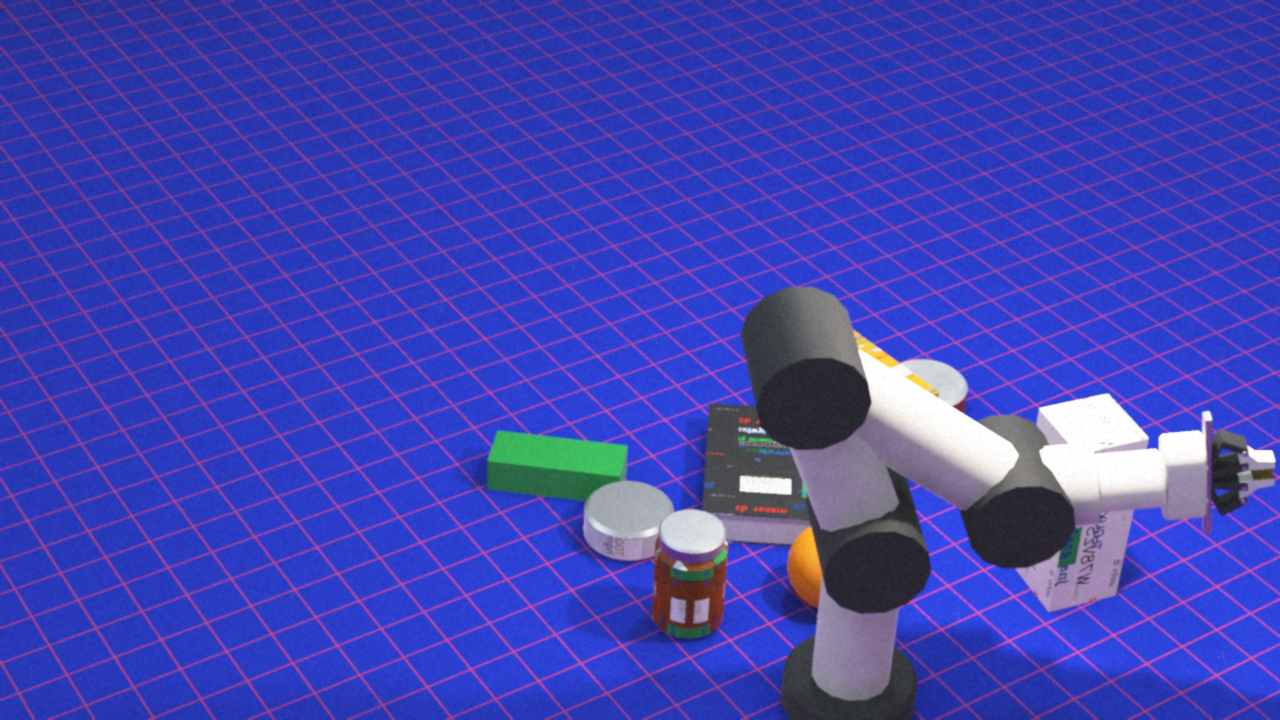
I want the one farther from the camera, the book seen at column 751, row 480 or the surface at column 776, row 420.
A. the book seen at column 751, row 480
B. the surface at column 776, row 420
A

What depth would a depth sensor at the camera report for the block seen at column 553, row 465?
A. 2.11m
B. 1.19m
A

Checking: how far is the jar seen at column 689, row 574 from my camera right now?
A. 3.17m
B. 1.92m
B

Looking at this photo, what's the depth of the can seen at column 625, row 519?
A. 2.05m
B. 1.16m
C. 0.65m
A

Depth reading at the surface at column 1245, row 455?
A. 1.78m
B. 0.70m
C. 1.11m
A

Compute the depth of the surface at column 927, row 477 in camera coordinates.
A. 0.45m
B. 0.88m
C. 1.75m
C

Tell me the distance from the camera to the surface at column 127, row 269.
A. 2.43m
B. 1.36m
A

